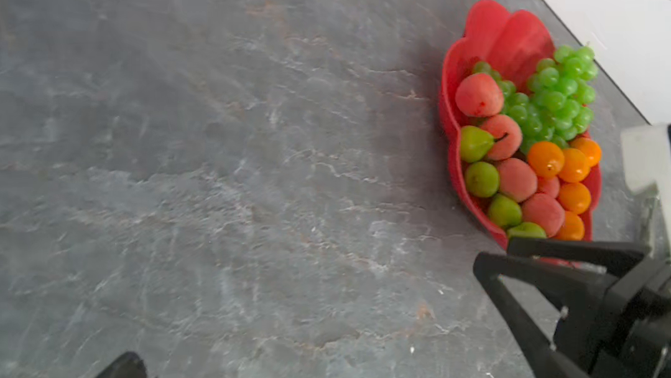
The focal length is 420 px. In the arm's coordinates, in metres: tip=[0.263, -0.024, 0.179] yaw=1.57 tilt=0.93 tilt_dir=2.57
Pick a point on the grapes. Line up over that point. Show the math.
Grapes: pixel (557, 95)
Where the gripper would land: (158, 300)
Gap right in the picture ≈ 0.344 m
Gap up in the picture ≈ 0.164 m
Picture right, in the arm's axes = (cos(yaw), sin(yaw)) = (cos(1.57), sin(1.57)) = (0.001, 1.000)
Picture up, in the arm's axes = (-sin(yaw), cos(yaw)) = (-1.000, 0.001)
Move = gap right · picture right + gap up · picture up = 0.344 · (0.001, 1.000) + 0.164 · (-1.000, 0.001) = (-0.164, 0.344) m
Target = tip + move = (0.263, -0.024) + (-0.164, 0.344) = (0.099, 0.320) m
Length of the move = √((-0.164)² + 0.344²) = 0.381 m
Lined up before moving (within 0.02 m)? 0.381 ≥ 0.02, so no
